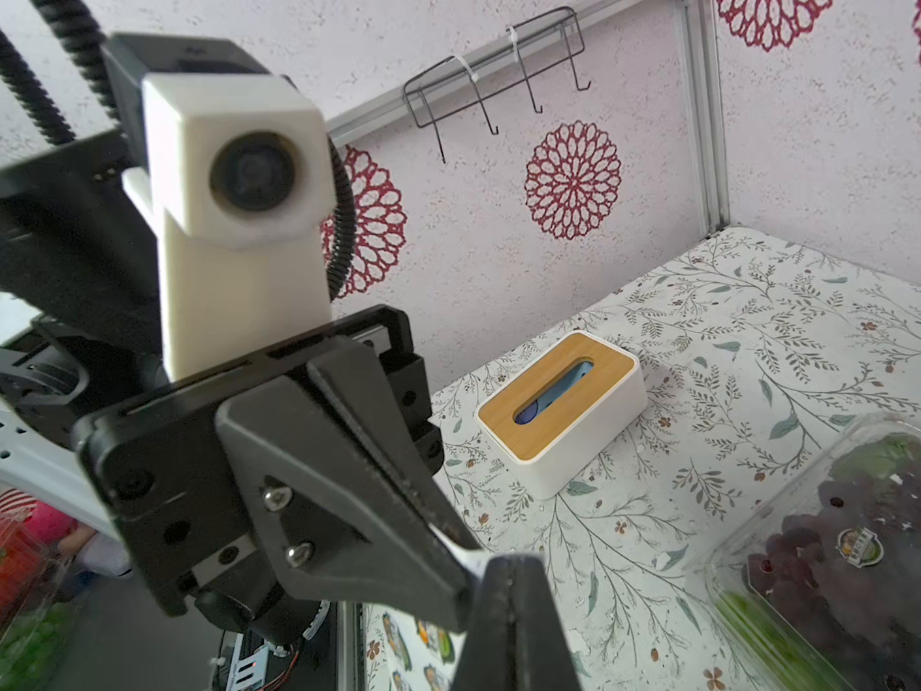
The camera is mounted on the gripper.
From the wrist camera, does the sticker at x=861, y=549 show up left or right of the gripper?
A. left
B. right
B
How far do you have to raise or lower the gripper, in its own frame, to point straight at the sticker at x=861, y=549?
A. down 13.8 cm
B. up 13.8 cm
A
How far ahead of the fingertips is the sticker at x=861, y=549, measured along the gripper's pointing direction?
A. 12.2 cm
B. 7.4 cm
A
